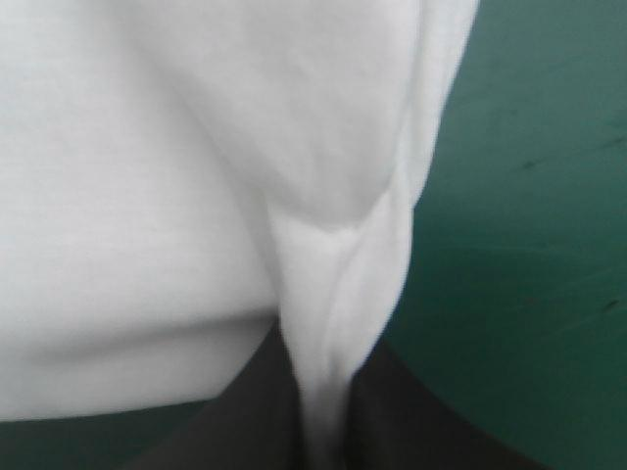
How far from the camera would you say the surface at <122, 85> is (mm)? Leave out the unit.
94
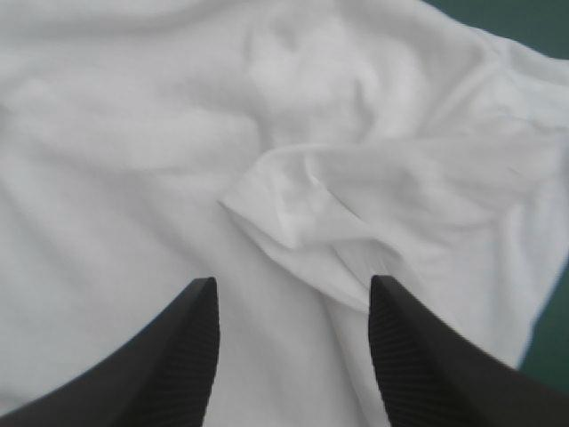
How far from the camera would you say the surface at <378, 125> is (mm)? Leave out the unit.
208
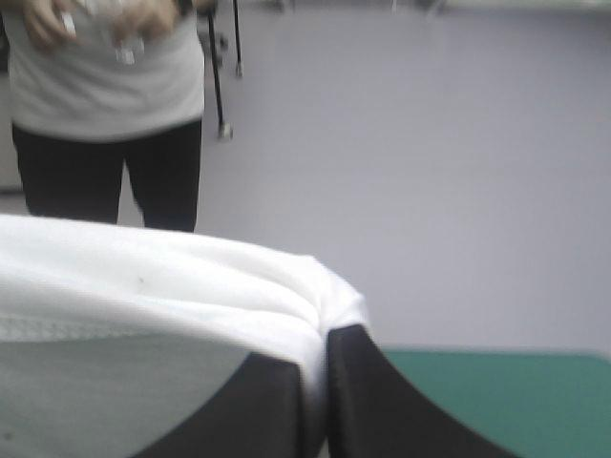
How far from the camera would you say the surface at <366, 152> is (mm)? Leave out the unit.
2154
